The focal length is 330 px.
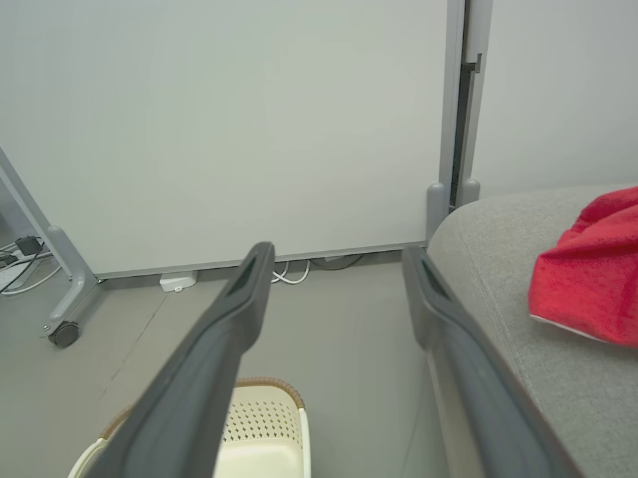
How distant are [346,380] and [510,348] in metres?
0.426

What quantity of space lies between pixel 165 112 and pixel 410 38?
49.9 cm

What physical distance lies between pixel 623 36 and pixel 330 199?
2.126 ft

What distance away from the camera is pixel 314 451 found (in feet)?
1.781

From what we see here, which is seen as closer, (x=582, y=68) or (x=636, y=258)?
(x=636, y=258)

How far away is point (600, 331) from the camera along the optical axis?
21.4 cm

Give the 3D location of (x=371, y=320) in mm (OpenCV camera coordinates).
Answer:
(121, 190, 753)

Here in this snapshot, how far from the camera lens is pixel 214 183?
75.9 cm

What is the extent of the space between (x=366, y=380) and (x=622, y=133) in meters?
0.755

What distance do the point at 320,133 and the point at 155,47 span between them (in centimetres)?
33.9

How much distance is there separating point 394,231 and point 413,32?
0.436m

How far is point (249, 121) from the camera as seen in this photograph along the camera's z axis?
2.210ft

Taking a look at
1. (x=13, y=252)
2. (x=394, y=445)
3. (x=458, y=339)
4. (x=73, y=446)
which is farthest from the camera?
(x=13, y=252)

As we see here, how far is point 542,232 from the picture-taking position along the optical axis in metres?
0.355

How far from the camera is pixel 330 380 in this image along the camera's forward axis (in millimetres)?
647

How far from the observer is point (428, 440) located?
52.7 cm

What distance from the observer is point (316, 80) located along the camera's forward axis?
0.621 meters

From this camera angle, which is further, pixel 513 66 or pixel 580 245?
pixel 513 66

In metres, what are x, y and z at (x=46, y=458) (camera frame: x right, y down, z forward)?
(-0.509, 0.410, 0.605)

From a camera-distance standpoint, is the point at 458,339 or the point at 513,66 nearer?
the point at 458,339

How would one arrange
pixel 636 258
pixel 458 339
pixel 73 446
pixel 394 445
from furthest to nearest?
pixel 73 446
pixel 394 445
pixel 636 258
pixel 458 339

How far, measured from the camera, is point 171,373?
0.067 meters

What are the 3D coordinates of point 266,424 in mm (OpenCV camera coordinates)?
(-86, 303, 533)
